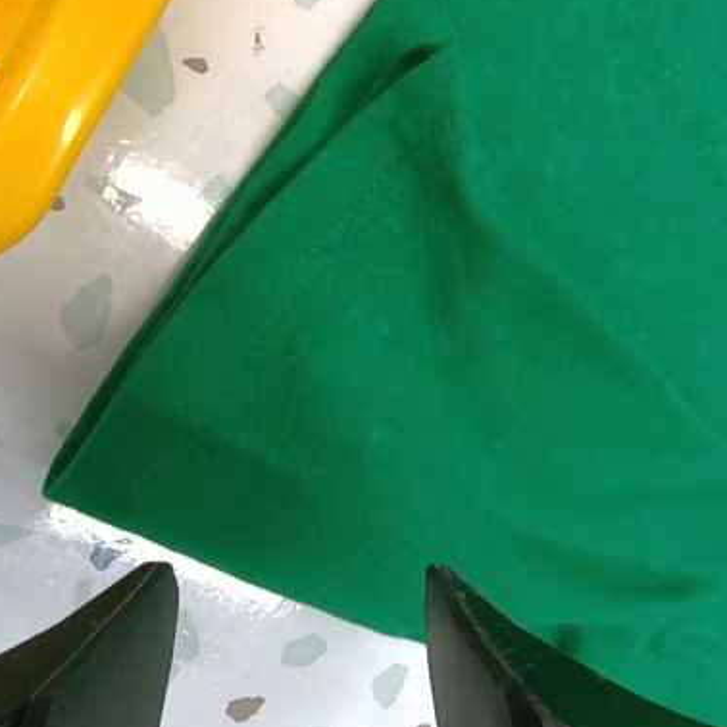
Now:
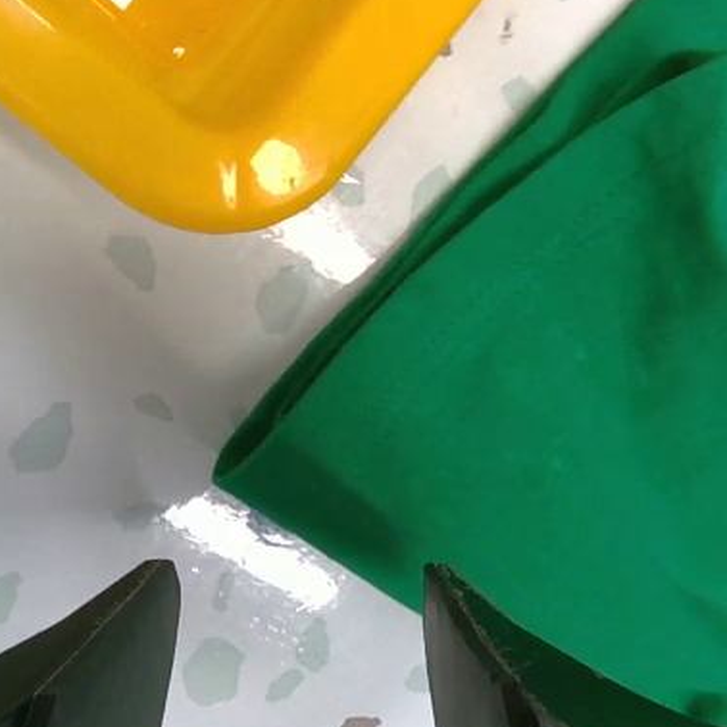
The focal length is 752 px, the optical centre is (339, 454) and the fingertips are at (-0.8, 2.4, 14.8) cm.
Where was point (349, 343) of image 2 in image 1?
[149, 349]
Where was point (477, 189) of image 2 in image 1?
[254, 191]
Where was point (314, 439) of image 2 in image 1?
[129, 443]
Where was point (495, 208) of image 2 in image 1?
[271, 207]
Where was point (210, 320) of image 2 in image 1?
[25, 342]
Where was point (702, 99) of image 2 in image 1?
[436, 88]
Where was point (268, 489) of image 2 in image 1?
[101, 496]
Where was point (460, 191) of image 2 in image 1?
[239, 195]
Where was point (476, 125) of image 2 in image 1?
[245, 134]
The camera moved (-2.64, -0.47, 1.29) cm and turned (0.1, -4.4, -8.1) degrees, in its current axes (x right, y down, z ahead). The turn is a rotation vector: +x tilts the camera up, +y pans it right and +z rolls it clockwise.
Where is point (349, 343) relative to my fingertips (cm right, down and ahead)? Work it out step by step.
In image 1: (149, 349)
Lens distortion: small
Corrected for the turn = (149, 349) rotated by (-0.1, 4.4, 8.1) degrees = (225, 331)
Parallax in x = 225 - 349 = -124 px
Pixels from centre = 225 - 339 = -114 px
Depth = (focal length × move right - pixels from centre × move ahead) / parallax = (752 × (-2.64) - (-114) × 1.29) / (-124) = (-1985.28 - (-147.06)) / (-124) = -1838.22 / (-124) = 14.8 cm
Right of the camera = (x - centre x) × depth / focal length = (349 - 339) × 14.8 / 752 = 0.2 cm
Down from the camera = (y - centre y) × depth / focal length = (343 - 454) × 14.8 / 752 = -2.2 cm
Offset = (right, down, depth) - fingertips = (0.2, -2.2, 14.8) - (-0.8, 2.4, 14.8) = (1.0, -4.6, 0.0) cm
Between the fingers? no
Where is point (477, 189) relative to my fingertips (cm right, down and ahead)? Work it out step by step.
In image 1: (254, 191)
Lens distortion: small
Corrected for the turn = (254, 191) rotated by (-0.1, 4.4, 8.1) degrees = (349, 188)
Parallax in x = 349 - 477 = -128 px
Pixels from centre = 349 - 339 = 10 px
Depth = (focal length × move right - pixels from centre × move ahead) / parallax = (752 × (-2.64) - 10 × 1.29) / (-128) = (-1985.28 - 12.9) / (-128) = -1998.18 / (-128) = 15.6 cm
Right of the camera = (x - centre x) × depth / focal length = (477 - 339) × 15.6 / 752 = 2.9 cm
Down from the camera = (y - centre y) × depth / focal length = (189 - 454) × 15.6 / 752 = -5.5 cm
Offset = (right, down, depth) - fingertips = (2.9, -5.5, 15.6) - (-0.8, 2.4, 14.8) = (3.7, -7.9, 0.8) cm
Between the fingers? no
